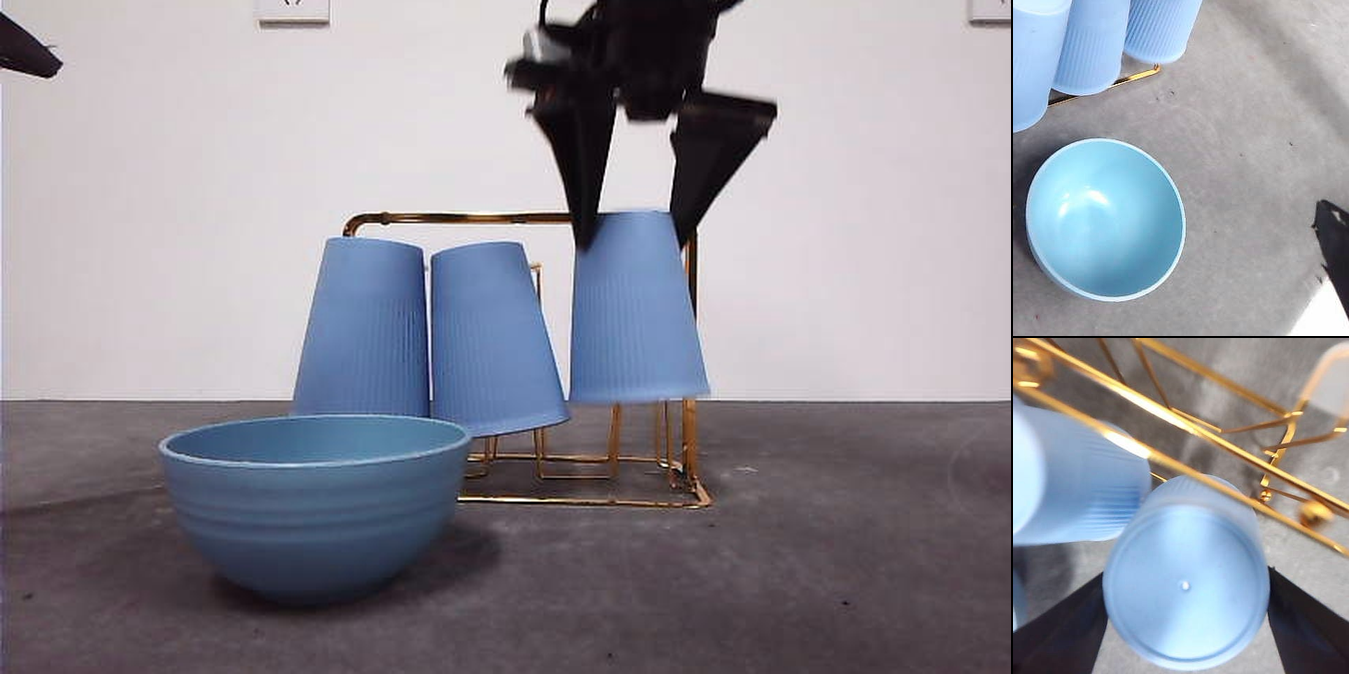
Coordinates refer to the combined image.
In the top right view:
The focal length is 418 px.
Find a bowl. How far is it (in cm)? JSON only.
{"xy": [1104, 218], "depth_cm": 35.0}
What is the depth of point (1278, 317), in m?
0.38
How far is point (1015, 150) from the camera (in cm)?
35.9
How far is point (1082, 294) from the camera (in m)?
0.27
